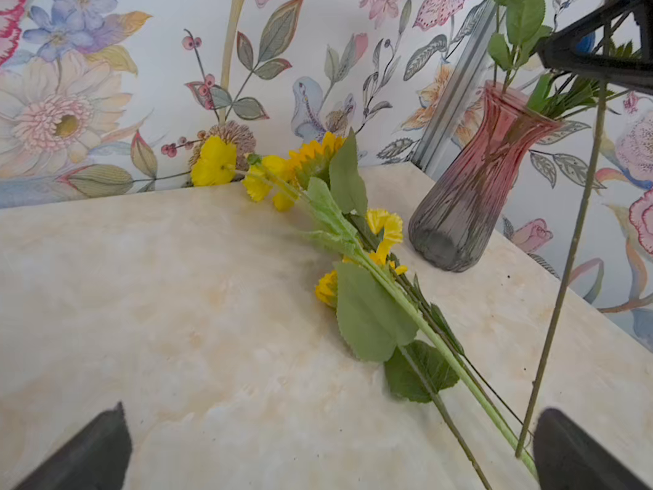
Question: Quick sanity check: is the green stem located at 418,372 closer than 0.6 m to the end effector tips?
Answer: Yes

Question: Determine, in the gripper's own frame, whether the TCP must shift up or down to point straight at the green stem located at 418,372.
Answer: Down

